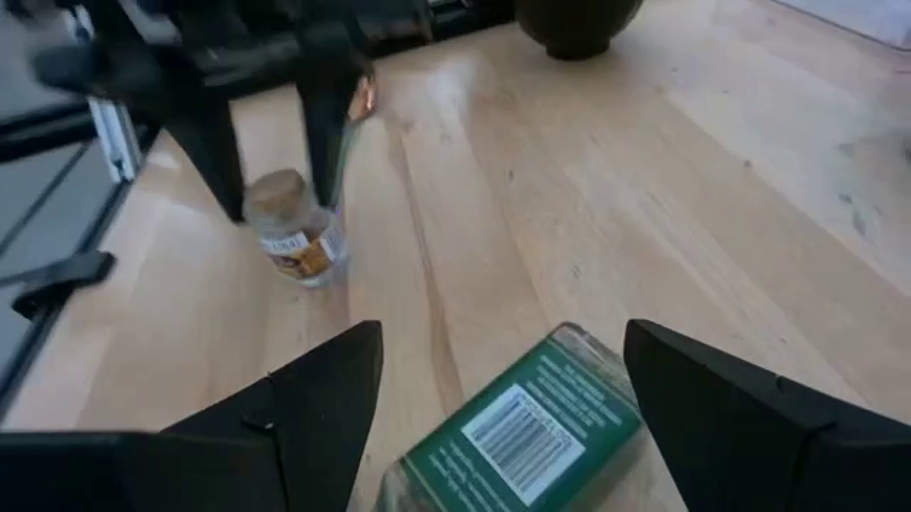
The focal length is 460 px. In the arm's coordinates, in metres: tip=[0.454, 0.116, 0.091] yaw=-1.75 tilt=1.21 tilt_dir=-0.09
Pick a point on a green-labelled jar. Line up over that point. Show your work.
Green-labelled jar: pixel (527, 418)
Spot straight below the gripper: (526, 422)
Error right in the picture ~ 0.001 m
Error up in the picture ~ 0.001 m
Picture right, in the arm's axes = (cos(yaw), sin(yaw)) = (cos(-1.75), sin(-1.75)) = (-0.178, -0.984)
Picture up, in the arm's axes = (-sin(yaw), cos(yaw)) = (0.984, -0.178)
Move = error right * picture right + error up * picture up = 0.001 * (-0.178, -0.984) + 0.001 * (0.984, -0.178) = (0.001, -0.001) m
Goal = tip + move = (0.454, 0.116) + (0.001, -0.001) = (0.455, 0.115) m
Length of the move = sqrt(0.001**2 + (-0.001)**2) = 0.001 m
Lined up already (within 0.02 m)? 0.001 < 0.02, so yes
